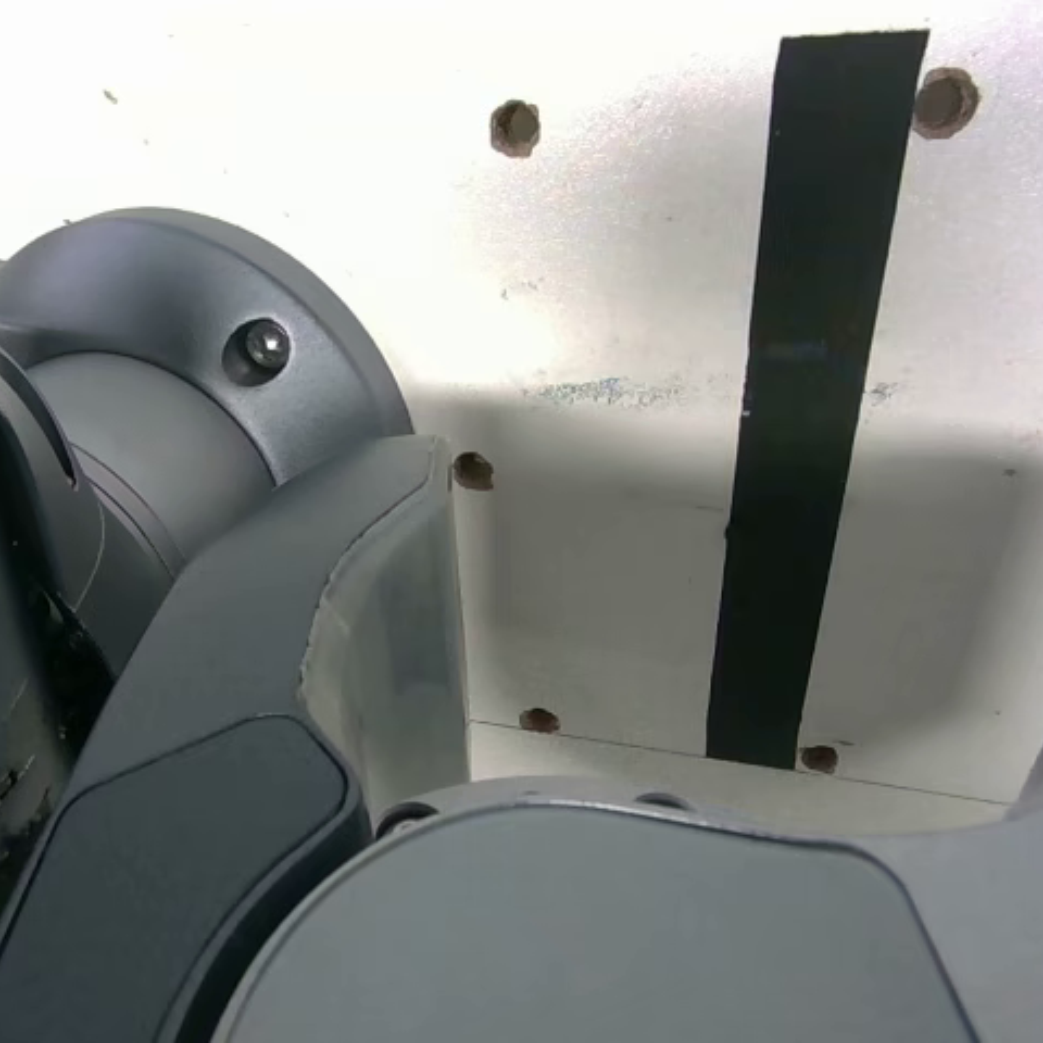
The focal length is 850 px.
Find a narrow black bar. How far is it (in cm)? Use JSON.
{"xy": [813, 390], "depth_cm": 15.1}
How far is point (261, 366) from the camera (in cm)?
16.3
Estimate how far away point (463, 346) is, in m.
0.165
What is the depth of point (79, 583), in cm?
11.6
